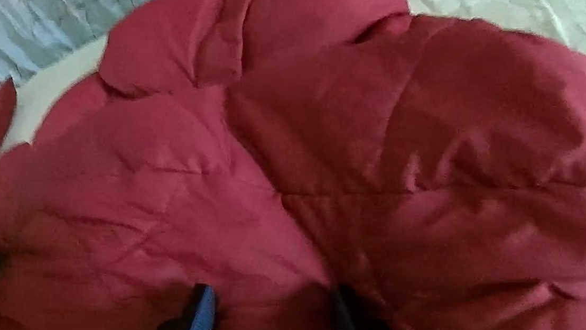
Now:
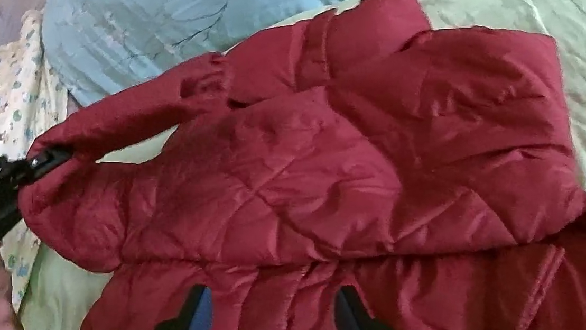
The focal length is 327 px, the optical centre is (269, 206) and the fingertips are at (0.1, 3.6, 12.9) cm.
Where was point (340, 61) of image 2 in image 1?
[260, 42]
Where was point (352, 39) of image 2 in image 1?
[284, 12]
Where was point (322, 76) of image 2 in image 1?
[229, 65]
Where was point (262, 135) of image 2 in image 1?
[116, 170]
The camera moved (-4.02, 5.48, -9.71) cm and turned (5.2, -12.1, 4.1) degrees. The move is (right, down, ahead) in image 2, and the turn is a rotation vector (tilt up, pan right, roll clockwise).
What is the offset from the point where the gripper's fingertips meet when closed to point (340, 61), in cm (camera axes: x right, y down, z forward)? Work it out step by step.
In image 1: (260, 42)
Lens distortion: too large to triangulate
Estimated depth ≈ 29.1 cm
Right of the camera ≈ 6.9 cm
Down from the camera ≈ -14.2 cm
From the fingertips = (right, down, depth) - fingertips = (6.9, -14.2, 29.1) - (0.1, 3.6, 12.9) = (6.8, -17.8, 16.2) cm
Would the fingertips close on that exact spot? no
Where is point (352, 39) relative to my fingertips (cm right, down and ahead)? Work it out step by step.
In image 1: (284, 12)
Lens distortion: too large to triangulate
Estimated depth ≈ 28.3 cm
Right of the camera ≈ 8.1 cm
Down from the camera ≈ -16.4 cm
From the fingertips = (right, down, depth) - fingertips = (8.1, -16.4, 28.3) - (0.1, 3.6, 12.9) = (8.0, -20.0, 15.4) cm
Would the fingertips close on that exact spot? no
